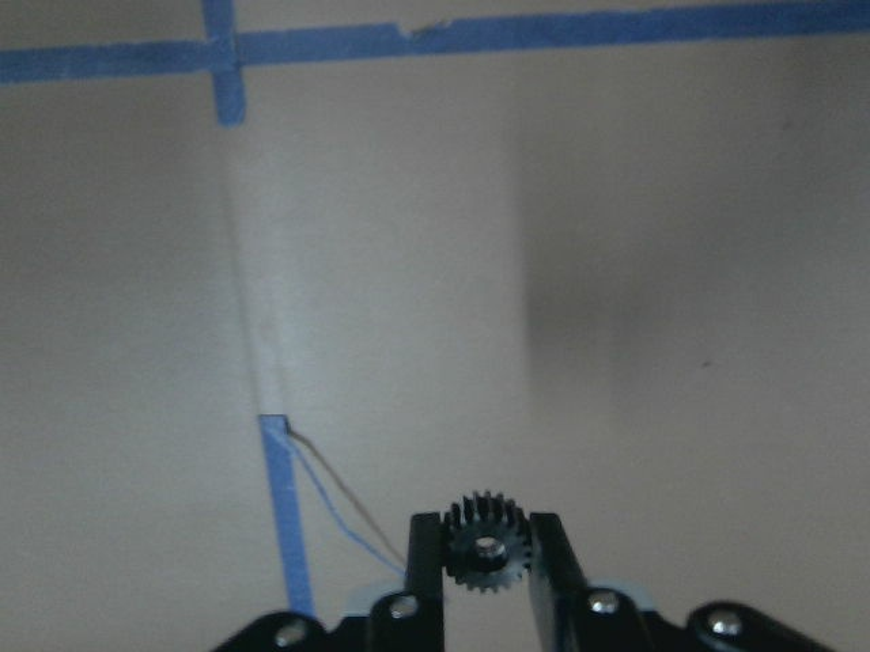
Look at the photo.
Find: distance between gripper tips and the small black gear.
0.2 inches
